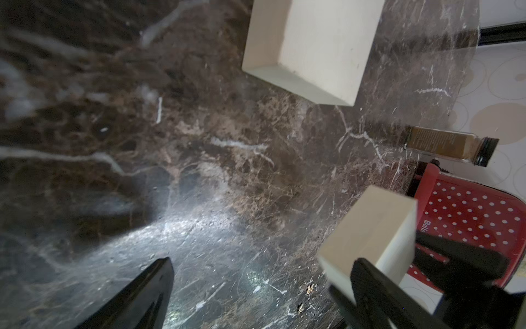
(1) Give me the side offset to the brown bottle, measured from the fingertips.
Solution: 12.3in to the right, approximately.
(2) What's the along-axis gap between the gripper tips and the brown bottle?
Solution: 8.5in forward.
